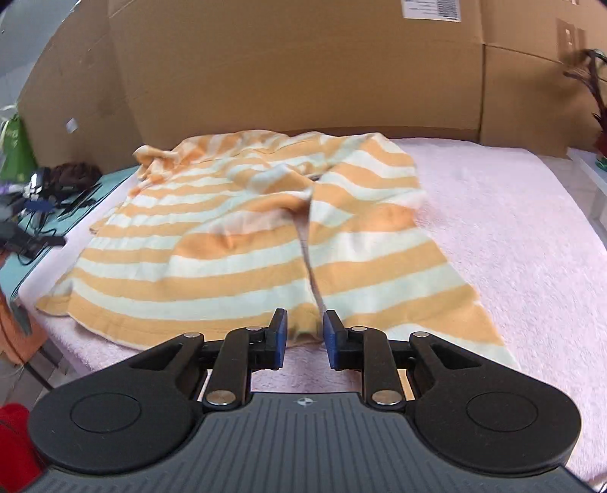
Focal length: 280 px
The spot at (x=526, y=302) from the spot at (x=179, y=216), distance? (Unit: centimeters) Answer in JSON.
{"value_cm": 36.9}

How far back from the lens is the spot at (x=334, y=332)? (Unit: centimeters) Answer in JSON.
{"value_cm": 9.9}

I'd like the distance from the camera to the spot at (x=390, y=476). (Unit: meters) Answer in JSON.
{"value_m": 0.033}

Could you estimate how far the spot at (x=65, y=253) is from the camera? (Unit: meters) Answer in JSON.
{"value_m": 0.349}

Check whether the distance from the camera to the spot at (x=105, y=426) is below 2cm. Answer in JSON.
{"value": false}

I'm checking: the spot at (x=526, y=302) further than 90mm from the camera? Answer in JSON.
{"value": true}

